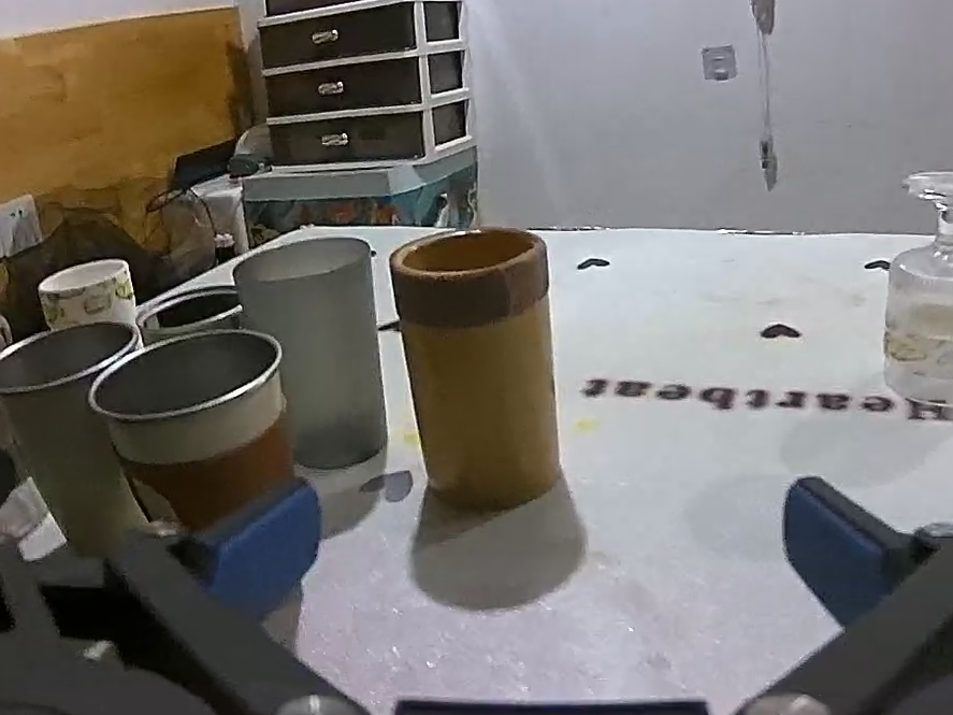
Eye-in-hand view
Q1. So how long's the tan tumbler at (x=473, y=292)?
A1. Approx. 0.136 meters

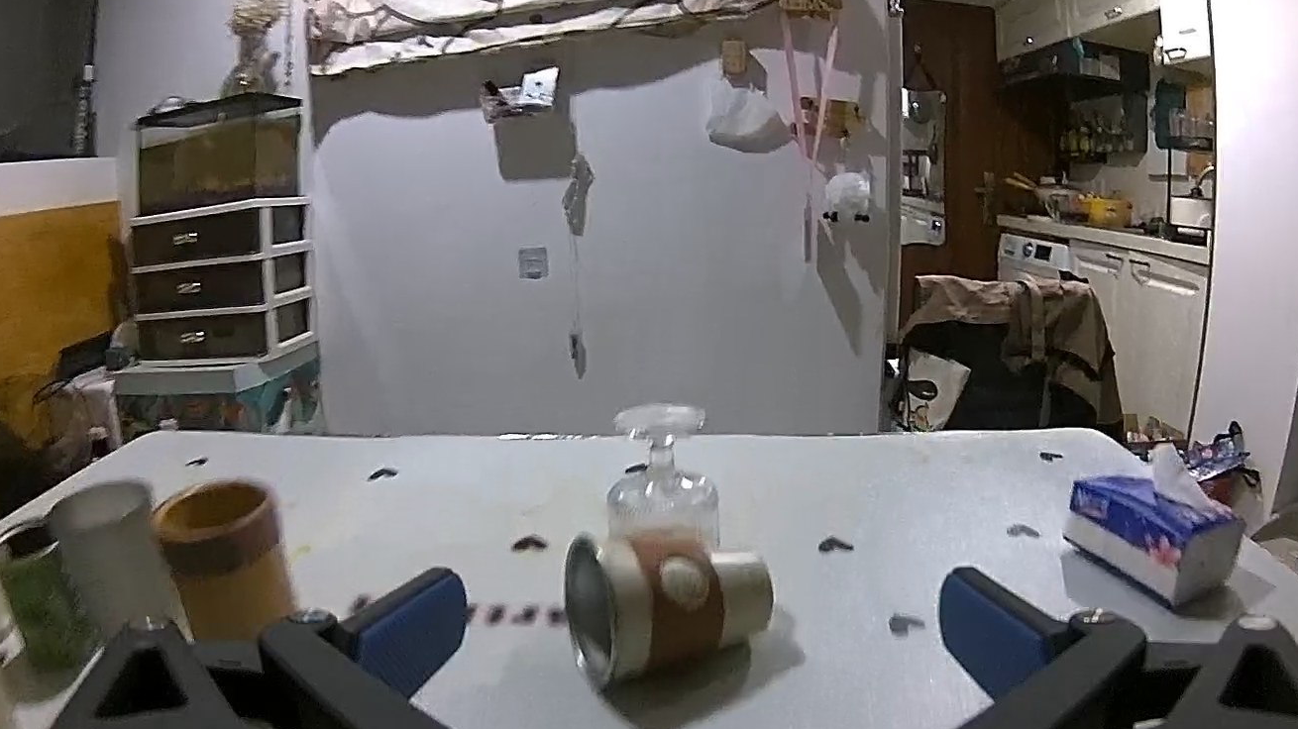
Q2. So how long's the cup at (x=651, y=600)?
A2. Approx. 0.121 meters

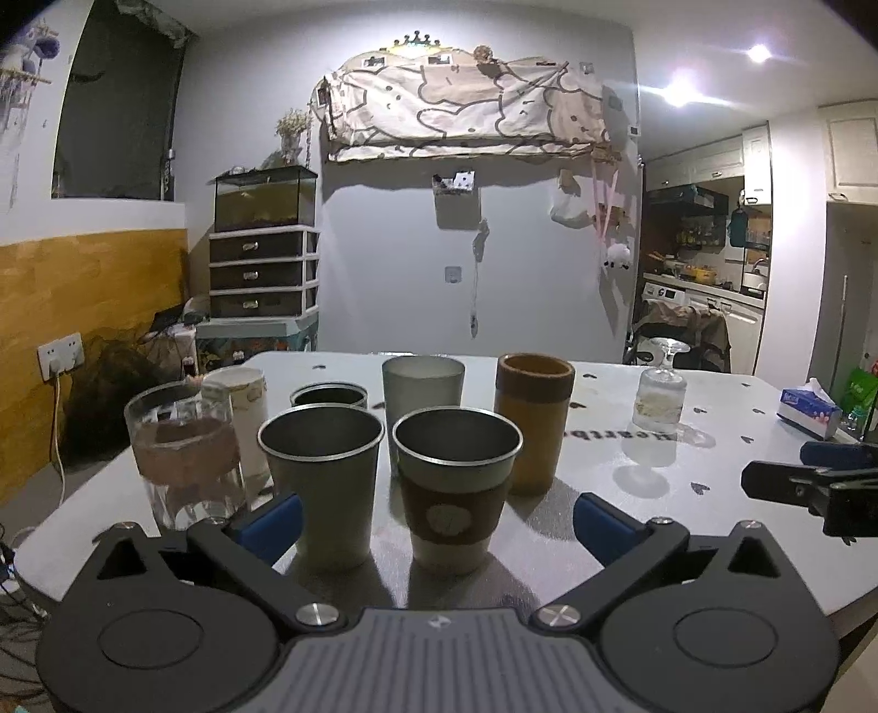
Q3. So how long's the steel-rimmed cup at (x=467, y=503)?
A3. Approx. 0.120 meters

